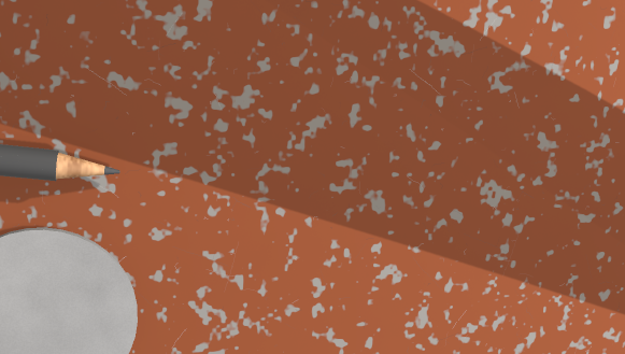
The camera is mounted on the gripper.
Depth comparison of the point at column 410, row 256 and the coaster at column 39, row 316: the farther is the point at column 410, row 256.
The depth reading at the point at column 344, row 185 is 332 mm.
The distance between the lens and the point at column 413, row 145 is 338 mm.
